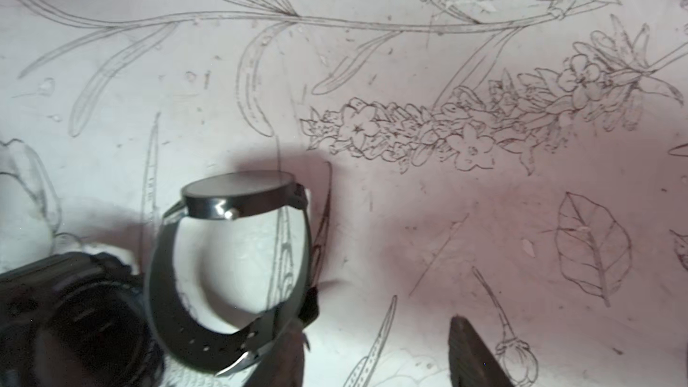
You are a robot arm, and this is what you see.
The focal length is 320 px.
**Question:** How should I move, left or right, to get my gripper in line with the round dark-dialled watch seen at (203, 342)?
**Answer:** left

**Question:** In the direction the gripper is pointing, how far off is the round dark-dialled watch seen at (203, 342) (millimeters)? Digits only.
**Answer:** 20

